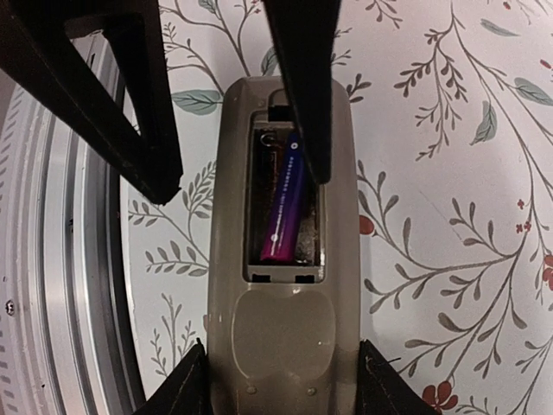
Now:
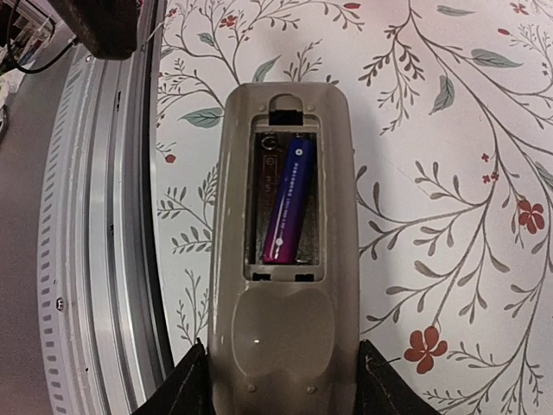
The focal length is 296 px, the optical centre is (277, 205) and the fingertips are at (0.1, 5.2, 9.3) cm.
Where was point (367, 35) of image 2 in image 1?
[405, 35]
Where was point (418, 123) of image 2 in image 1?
[459, 152]
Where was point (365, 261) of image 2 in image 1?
[386, 309]
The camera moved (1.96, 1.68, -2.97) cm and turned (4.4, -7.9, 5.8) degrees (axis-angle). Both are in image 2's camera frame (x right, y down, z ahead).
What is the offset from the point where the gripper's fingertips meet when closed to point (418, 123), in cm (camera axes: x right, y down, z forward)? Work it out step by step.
Same point in image 1: (459, 152)
Lens distortion: too large to triangulate
Depth ≈ 12.5 cm
Right of the camera ≈ 6.7 cm
Down from the camera ≈ -3.9 cm
From the fingertips = (right, down, depth) − fingertips = (6.7, -3.9, 12.5) − (0.1, 5.2, 9.3) = (6.6, -9.1, 3.2) cm
Between the fingers? no
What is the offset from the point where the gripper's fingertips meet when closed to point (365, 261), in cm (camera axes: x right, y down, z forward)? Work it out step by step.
Same point in image 1: (386, 309)
Lens distortion: significant, but it mostly cancels in the depth
With the camera's turn undone = (386, 309) rotated by (-4.4, 7.9, -5.8) degrees = (452, 328)
Shift in x = 452 − 365 = 87 px
Pixels from centre = 452 − 277 = 175 px
Depth = (focal length × move right − pixels from centre × move ahead) ÷ shift = (296 × 1.96 − 175 × (-2.97)) ÷ 87 = (580.16 − (-519.75)) ÷ 87 = 1099.91 ÷ 87 = 12.6 cm
Right of the camera ≈ 3.9 cm
Down from the camera ≈ 2.5 cm
From the fingertips = (right, down, depth) − fingertips = (3.9, 2.5, 12.6) − (0.1, 5.2, 9.3) = (3.8, -2.7, 3.3) cm
Between the fingers? no
